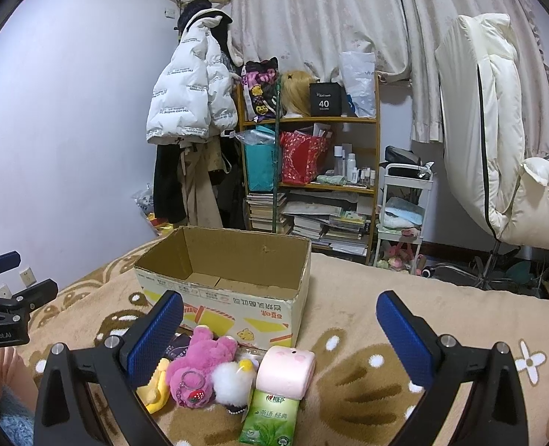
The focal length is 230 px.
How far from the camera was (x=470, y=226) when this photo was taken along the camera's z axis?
3.170 ft

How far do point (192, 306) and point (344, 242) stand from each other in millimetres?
970

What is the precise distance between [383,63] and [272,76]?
0.566 m

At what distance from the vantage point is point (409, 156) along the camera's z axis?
776 mm

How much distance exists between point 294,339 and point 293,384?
92 millimetres

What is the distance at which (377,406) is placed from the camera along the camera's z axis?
186mm

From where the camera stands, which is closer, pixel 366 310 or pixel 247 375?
pixel 247 375

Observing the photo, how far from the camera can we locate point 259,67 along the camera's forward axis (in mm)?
929

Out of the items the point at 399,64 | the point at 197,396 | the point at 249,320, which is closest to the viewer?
the point at 197,396

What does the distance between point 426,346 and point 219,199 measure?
4.344ft

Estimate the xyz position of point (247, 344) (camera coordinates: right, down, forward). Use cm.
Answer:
(-3.9, 17.1, 29.0)

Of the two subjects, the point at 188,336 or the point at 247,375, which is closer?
the point at 247,375

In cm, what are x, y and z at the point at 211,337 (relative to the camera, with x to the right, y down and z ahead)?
(-8.2, 14.9, 26.4)

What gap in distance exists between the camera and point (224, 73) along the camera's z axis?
96.5 centimetres

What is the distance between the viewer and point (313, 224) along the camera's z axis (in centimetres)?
117.2

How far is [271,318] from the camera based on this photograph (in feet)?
0.829

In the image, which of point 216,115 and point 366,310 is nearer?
point 366,310

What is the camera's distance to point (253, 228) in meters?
1.297

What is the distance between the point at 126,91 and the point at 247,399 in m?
1.528

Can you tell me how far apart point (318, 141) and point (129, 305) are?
0.969 m

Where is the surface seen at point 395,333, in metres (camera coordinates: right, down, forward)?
(0.048, 0.044, 0.075)

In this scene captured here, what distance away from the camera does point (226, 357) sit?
0.235 metres

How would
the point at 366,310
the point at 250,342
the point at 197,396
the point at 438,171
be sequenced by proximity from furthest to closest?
the point at 438,171, the point at 366,310, the point at 250,342, the point at 197,396
